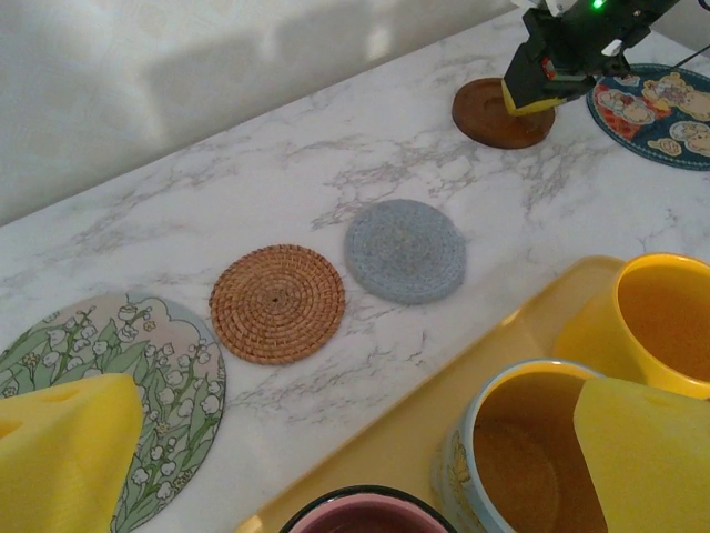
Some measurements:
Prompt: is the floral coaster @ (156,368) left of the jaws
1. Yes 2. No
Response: 1

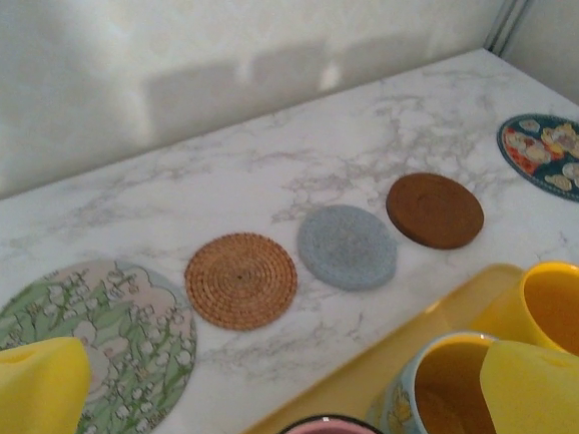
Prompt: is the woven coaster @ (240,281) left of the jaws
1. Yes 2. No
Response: 1

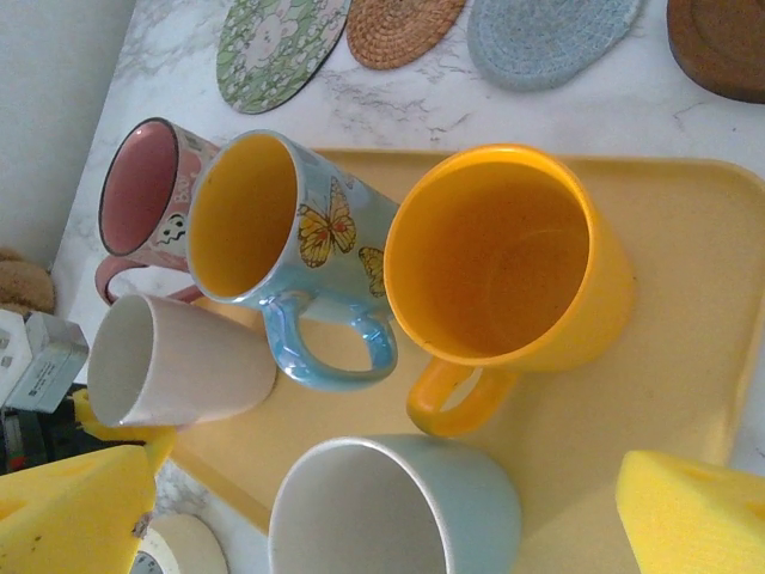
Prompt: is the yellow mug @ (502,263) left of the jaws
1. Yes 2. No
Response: 2

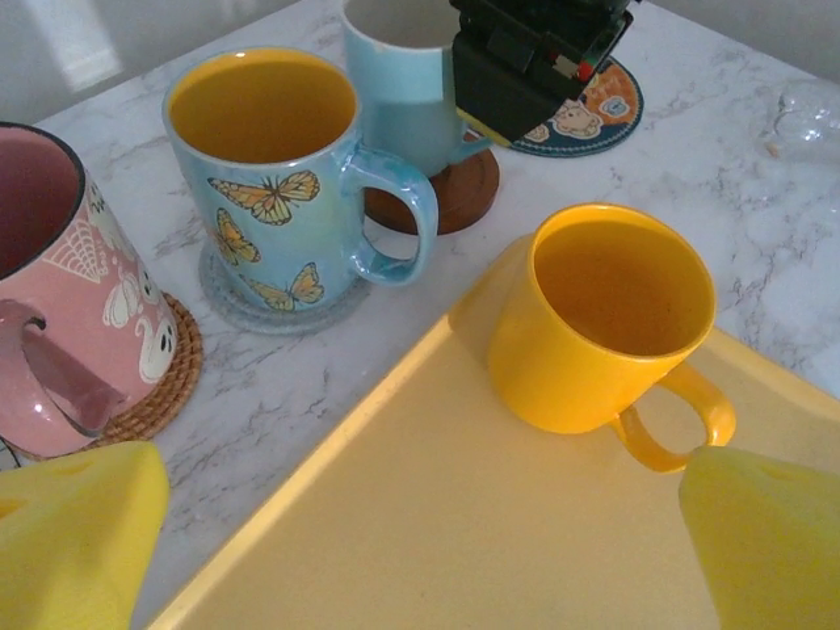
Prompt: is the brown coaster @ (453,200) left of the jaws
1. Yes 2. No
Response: 2

